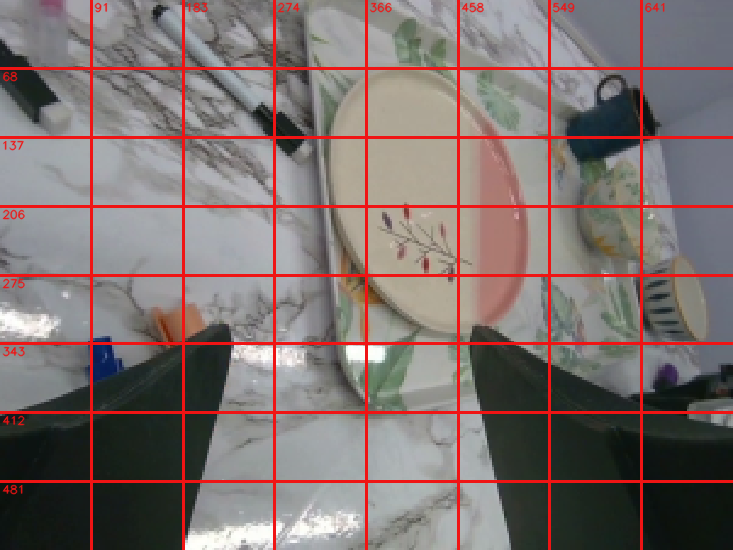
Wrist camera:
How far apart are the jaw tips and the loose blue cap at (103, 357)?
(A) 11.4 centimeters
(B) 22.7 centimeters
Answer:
A
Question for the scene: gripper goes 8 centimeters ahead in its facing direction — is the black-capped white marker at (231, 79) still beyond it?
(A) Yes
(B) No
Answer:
A
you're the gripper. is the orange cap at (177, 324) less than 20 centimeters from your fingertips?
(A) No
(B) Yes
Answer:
B
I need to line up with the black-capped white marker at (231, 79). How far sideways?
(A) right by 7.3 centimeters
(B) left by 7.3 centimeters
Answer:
B
